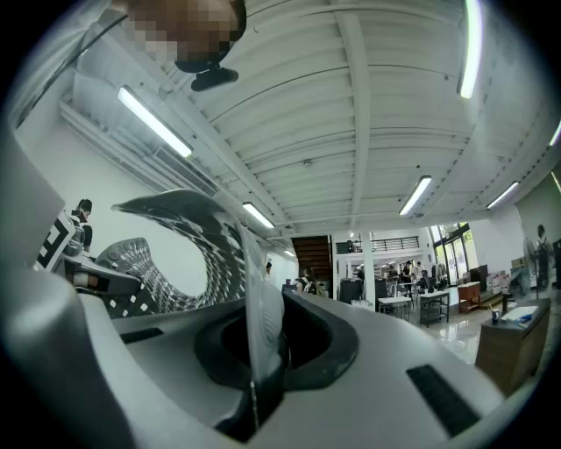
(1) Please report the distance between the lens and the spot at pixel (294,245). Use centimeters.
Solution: 470.9 cm
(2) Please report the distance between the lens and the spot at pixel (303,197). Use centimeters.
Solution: 258.2 cm
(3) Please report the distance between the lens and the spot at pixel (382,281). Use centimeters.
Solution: 282.3 cm
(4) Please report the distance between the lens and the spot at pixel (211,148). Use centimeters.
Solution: 142.0 cm
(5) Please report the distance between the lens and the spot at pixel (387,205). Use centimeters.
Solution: 254.4 cm
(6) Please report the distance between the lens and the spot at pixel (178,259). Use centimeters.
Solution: 217.8 cm
